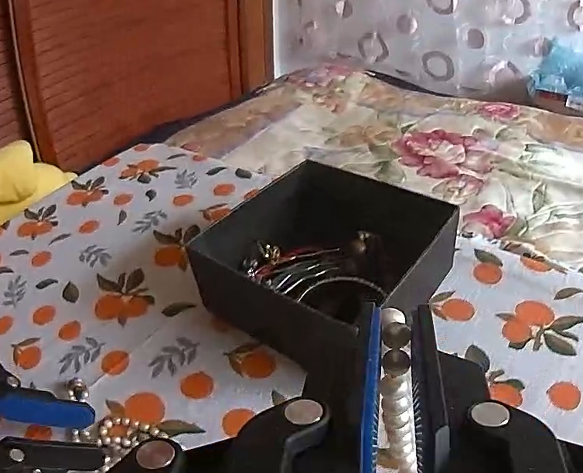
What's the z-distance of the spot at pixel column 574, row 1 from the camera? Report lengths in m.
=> ~1.525 meters.
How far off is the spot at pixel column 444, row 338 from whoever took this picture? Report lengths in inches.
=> ~11.1 inches.
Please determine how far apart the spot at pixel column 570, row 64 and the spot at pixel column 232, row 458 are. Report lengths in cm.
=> ~207.0 centimeters.
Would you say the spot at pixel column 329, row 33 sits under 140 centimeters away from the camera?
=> No.
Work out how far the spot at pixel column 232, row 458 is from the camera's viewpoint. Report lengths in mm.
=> ~71 millimeters.
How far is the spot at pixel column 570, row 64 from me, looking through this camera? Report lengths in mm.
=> ~1629 millimeters.
